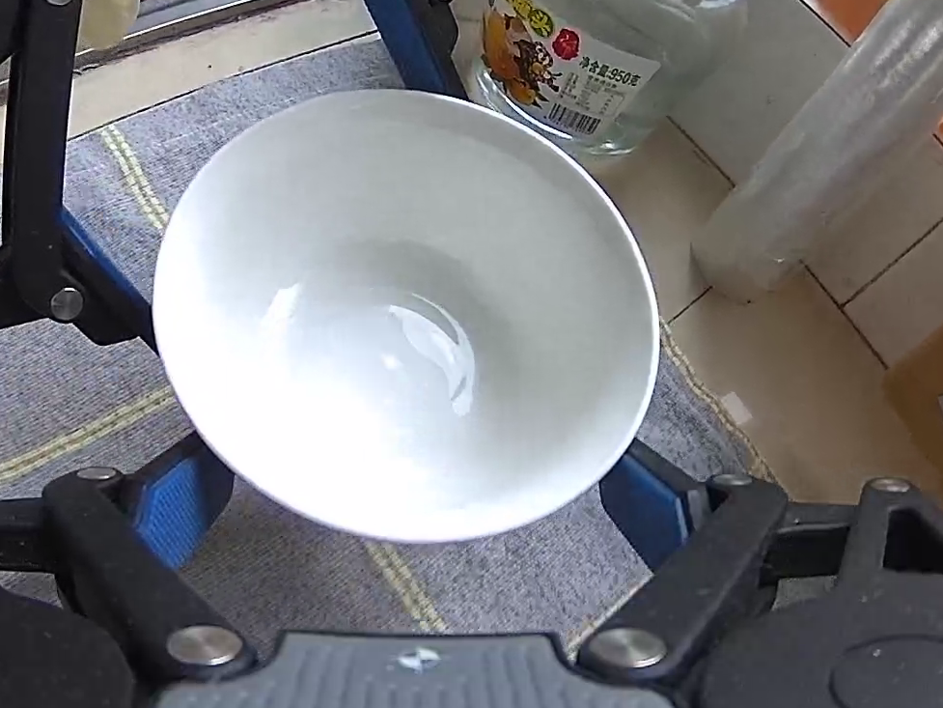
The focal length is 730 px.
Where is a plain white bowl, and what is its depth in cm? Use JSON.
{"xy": [407, 312], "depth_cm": 16.6}
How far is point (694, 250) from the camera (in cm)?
32.7
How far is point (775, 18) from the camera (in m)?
0.30
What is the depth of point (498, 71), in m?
0.32
